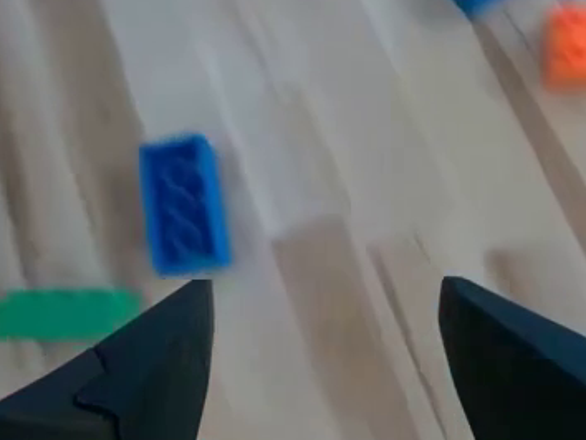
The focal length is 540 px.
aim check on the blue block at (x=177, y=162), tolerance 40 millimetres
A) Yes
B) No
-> B
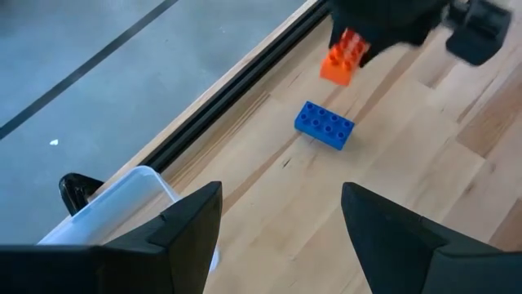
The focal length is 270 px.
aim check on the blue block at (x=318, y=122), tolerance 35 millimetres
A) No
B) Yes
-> A
